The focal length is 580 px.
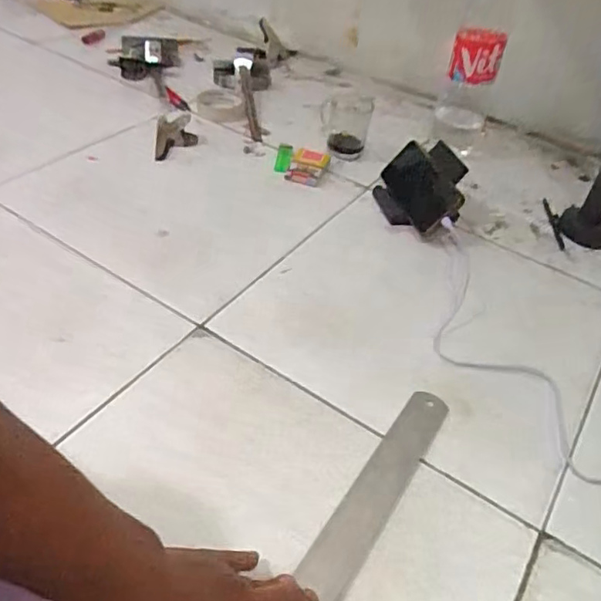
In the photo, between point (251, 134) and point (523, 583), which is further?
point (251, 134)

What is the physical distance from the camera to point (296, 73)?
4.052ft

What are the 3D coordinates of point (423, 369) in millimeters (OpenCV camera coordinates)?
(133, 75, 628)

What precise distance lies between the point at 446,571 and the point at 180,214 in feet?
1.830

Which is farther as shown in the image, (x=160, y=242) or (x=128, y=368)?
(x=160, y=242)

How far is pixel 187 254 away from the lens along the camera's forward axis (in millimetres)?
742

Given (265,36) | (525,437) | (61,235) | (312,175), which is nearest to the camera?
(525,437)

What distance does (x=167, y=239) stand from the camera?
762mm

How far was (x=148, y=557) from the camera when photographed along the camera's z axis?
1.069 feet

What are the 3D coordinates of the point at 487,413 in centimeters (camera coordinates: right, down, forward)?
(19.3, 11.7, 59.8)

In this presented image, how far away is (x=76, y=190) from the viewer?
81.7 cm

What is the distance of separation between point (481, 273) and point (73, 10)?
1199 millimetres

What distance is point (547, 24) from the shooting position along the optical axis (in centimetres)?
103.0

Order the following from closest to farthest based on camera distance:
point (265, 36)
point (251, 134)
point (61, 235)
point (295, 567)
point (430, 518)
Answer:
1. point (295, 567)
2. point (430, 518)
3. point (61, 235)
4. point (251, 134)
5. point (265, 36)

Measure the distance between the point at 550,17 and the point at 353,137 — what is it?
17.11 inches

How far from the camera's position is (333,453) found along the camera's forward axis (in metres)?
0.548

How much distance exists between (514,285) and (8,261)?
2.081 feet

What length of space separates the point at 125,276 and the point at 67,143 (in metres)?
0.324

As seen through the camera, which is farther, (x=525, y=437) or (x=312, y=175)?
(x=312, y=175)

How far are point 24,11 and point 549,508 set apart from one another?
1421 mm

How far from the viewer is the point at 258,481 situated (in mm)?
520

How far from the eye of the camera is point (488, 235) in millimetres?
841

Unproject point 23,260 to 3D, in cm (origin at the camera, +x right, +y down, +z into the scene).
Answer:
(-33.8, -4.9, 69.7)
